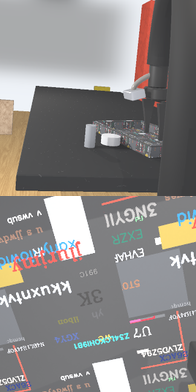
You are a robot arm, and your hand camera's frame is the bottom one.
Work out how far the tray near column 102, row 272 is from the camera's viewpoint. 11.6 cm
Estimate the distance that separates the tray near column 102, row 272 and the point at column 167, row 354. 4.8 cm
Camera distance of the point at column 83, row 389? 13.6 cm
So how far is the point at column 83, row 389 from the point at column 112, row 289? 5.3 cm
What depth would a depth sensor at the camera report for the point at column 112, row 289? 11.9 cm
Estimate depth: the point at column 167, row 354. 12.7 cm
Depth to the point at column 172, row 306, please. 12.0 cm
